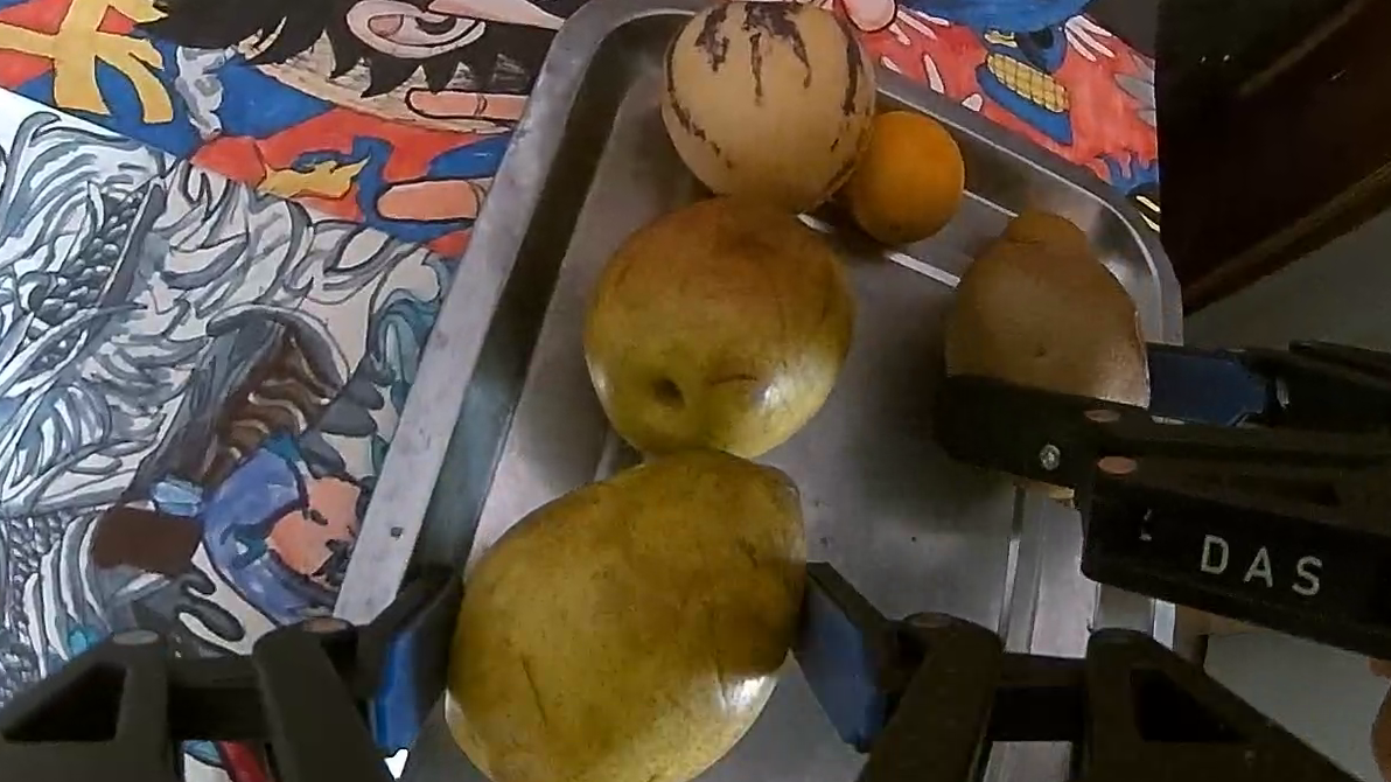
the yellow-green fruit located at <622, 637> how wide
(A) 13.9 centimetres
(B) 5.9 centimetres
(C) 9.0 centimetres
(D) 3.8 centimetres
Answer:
B
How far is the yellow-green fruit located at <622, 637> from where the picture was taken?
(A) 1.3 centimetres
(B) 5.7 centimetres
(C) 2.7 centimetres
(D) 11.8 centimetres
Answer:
D
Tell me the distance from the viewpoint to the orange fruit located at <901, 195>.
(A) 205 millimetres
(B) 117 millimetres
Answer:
A
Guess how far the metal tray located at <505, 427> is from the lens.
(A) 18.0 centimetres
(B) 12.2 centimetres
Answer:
A
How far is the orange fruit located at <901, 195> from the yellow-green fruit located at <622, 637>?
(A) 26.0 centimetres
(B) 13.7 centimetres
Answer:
B
